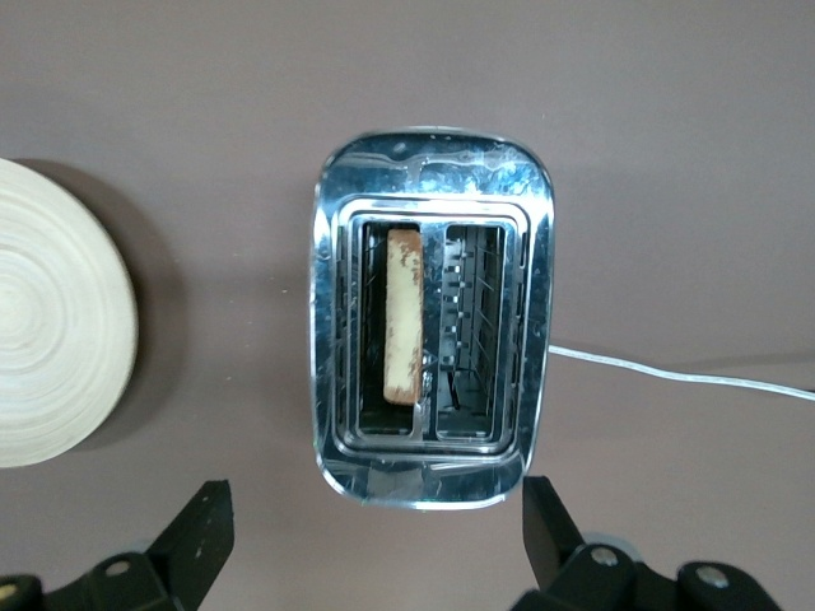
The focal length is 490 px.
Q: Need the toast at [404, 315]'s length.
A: 10.3 cm
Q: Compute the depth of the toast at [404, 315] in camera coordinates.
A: 27.3 cm
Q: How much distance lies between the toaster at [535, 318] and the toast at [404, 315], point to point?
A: 9.2 cm
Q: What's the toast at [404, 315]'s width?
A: 2.0 cm
